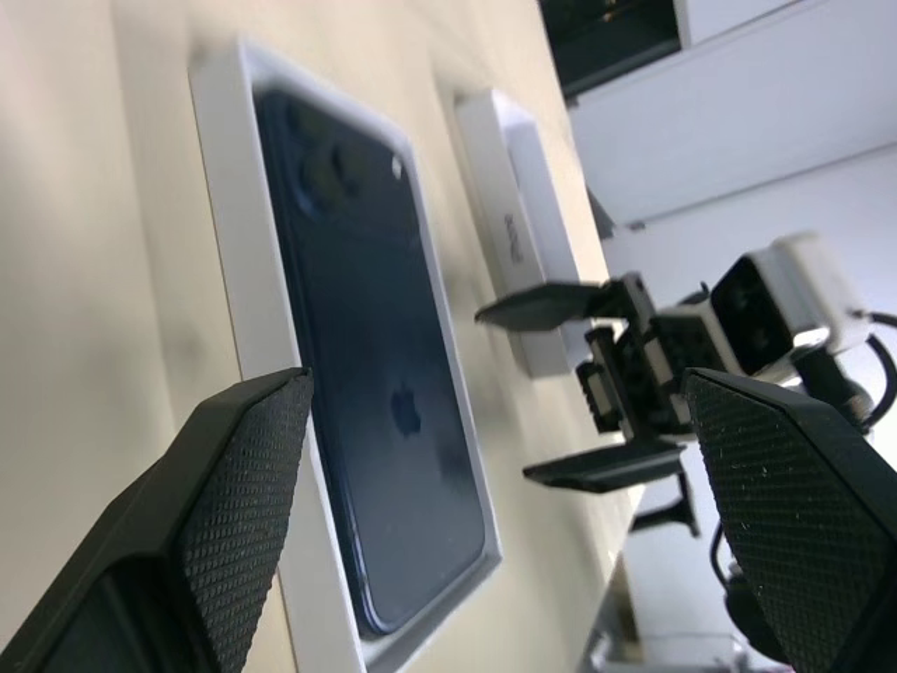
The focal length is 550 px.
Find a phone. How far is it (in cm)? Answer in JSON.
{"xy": [407, 508], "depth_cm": 17.0}
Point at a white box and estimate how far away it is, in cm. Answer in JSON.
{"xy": [328, 645], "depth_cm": 13.3}
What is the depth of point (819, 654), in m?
0.066
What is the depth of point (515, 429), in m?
0.327
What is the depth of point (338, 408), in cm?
15.2
